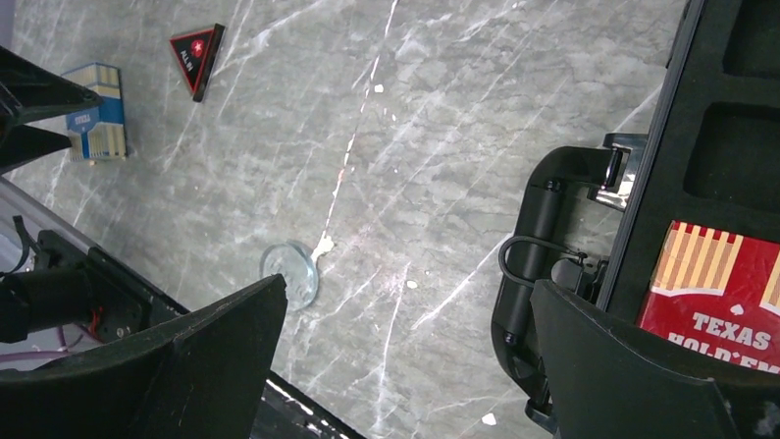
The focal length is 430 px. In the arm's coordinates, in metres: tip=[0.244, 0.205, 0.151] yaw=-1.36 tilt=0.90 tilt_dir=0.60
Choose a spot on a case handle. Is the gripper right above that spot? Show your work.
Case handle: at (535, 254)
Spot straight below the gripper: (499, 253)
Gap right in the picture ≈ 0.020 m
Gap up in the picture ≈ 0.000 m
Picture right, in the arm's axes = (cos(yaw), sin(yaw)) = (cos(-1.36), sin(-1.36)) = (0.209, -0.978)
Picture up, in the arm's axes = (-sin(yaw), cos(yaw)) = (0.978, 0.209)
Move = gap right × picture right + gap up × picture up = 0.020 × (0.209, -0.978) + 0.000 × (0.978, 0.209) = (0.004, -0.020) m
Target = tip + move = (0.244, 0.205) + (0.004, -0.020) = (0.248, 0.185) m
Length of the move = √(0.004² + (-0.020)²) = 0.02040 m
Lined up (within 0.02 m)? 0.02040 ≥ 0.02, so no
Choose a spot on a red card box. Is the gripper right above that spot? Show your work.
Red card box: at (746, 303)
Spot straight below the gripper: (499, 253)
Gap right in the picture ≈ 0.114 m
Gap up in the picture ≈ -0.012 m
Picture right, in the arm's axes = (cos(yaw), sin(yaw)) = (cos(-1.36), sin(-1.36)) = (0.209, -0.978)
Picture up, in the arm's axes = (-sin(yaw), cos(yaw)) = (0.978, 0.209)
Move = gap right × picture right + gap up × picture up = 0.114 × (0.209, -0.978) + (-0.012) × (0.978, 0.209) = (0.012, -0.114) m
Target = tip + move = (0.244, 0.205) + (0.012, -0.114) = (0.256, 0.091) m
Length of the move = √(0.012² + (-0.114)²) = 0.115 m
Lined up (within 0.02 m)? 0.115 ≥ 0.02, so no
